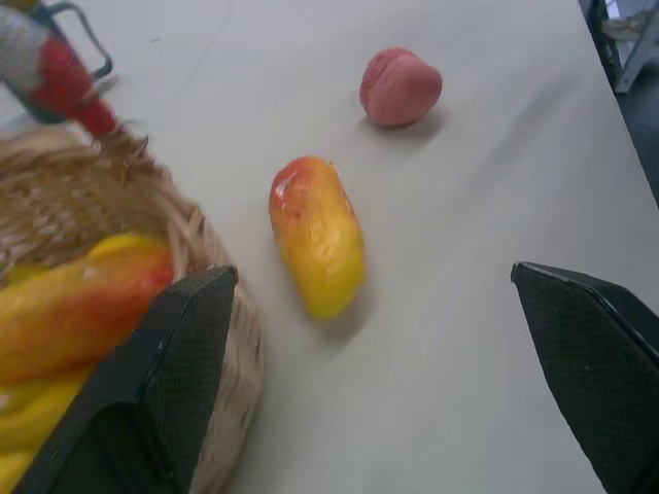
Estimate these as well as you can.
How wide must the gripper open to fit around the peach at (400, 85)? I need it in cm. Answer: 6.1 cm
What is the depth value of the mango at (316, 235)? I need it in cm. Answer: 22.9 cm
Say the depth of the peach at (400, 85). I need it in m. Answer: 0.308 m
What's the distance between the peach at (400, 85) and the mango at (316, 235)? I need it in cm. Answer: 15.3 cm
